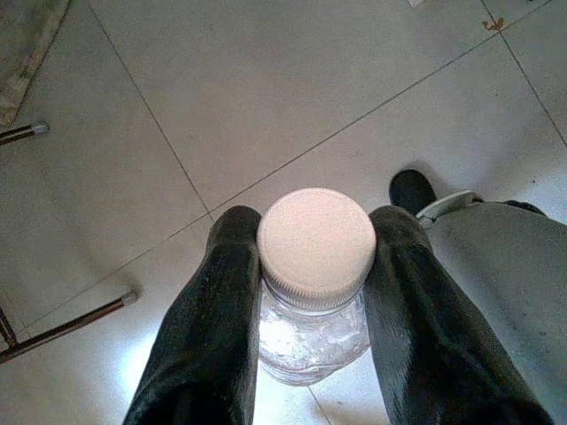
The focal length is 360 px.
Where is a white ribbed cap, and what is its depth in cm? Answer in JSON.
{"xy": [315, 234], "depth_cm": 8.5}
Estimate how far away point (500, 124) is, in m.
0.574
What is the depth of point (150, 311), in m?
0.802
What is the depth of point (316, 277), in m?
0.079
